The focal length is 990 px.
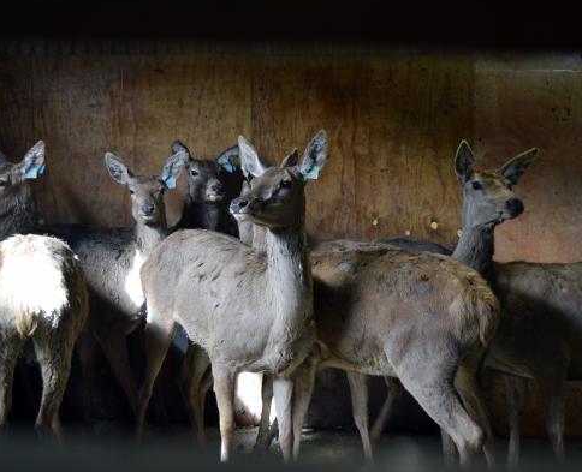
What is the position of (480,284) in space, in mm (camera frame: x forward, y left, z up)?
(6072, -1168, -297)

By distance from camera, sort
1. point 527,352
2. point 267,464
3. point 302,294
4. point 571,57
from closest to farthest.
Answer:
point 267,464 < point 302,294 < point 527,352 < point 571,57

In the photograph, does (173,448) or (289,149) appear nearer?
(173,448)

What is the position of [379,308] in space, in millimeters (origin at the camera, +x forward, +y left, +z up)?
(6145, -550, -449)

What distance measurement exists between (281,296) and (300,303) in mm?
130

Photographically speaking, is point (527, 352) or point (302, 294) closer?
point (302, 294)

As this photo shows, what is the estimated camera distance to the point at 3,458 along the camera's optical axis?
102 centimetres

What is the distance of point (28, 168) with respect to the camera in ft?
27.5

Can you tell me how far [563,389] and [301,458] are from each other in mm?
2008

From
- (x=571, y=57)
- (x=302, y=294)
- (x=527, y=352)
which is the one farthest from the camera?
(x=571, y=57)

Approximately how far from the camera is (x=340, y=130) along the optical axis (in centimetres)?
884

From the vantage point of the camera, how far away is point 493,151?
8533mm

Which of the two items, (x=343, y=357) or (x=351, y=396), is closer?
(x=343, y=357)

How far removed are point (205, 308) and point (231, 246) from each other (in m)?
0.54

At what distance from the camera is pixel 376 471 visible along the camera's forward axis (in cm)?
98

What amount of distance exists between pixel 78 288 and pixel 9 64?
10.5ft

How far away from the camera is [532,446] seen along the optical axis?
26.6 feet

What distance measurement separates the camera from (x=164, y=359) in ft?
27.0

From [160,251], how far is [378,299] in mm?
2026

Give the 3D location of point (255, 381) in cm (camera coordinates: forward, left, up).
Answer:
(872, 31, -128)

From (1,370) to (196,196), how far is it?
2.75 m

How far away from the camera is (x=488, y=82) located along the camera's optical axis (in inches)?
339

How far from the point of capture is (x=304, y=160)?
639 cm
